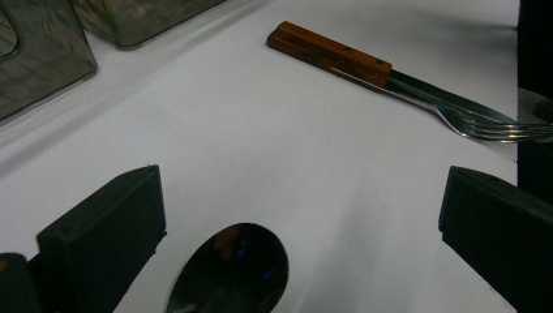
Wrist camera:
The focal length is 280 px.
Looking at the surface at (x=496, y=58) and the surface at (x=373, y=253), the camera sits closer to the surface at (x=373, y=253).
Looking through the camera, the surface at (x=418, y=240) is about 0.140m away.
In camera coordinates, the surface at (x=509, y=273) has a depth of 0.062m.
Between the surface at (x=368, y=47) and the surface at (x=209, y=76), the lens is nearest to the surface at (x=209, y=76).
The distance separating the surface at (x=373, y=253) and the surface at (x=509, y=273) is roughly 0.074m.
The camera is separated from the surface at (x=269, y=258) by 0.106m.
